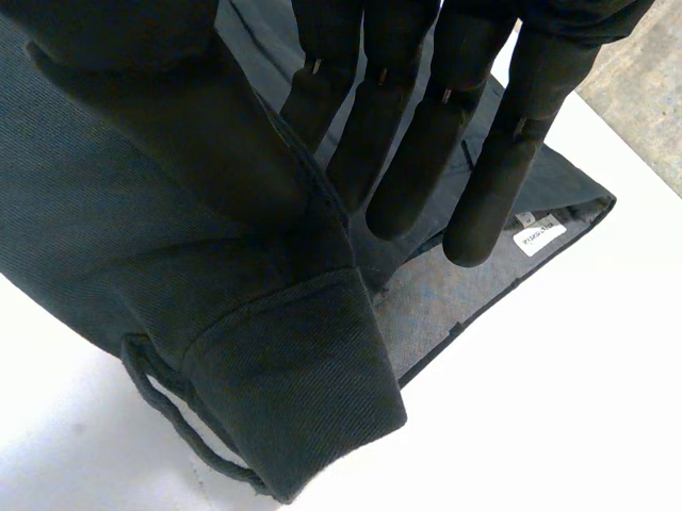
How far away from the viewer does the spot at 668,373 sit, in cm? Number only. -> 28.1
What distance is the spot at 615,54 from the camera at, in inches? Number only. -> 23.5
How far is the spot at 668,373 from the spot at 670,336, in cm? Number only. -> 4.2
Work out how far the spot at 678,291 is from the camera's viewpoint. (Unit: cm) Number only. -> 36.5
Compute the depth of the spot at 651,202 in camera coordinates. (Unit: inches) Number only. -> 19.4
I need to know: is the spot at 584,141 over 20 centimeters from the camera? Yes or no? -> yes
